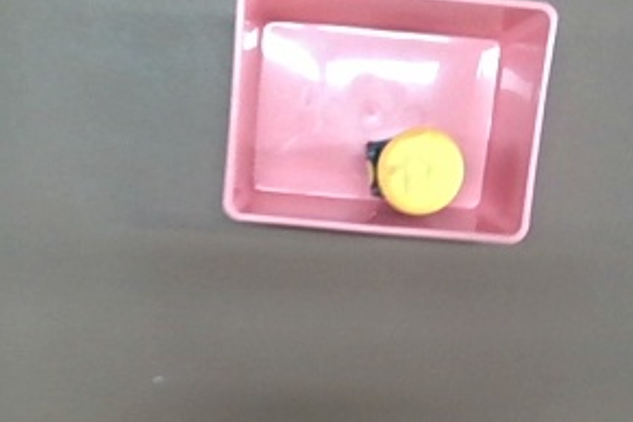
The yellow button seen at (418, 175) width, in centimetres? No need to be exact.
4
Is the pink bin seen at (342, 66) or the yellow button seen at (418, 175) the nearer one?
yellow button
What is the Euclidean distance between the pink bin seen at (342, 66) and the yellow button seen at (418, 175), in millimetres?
101
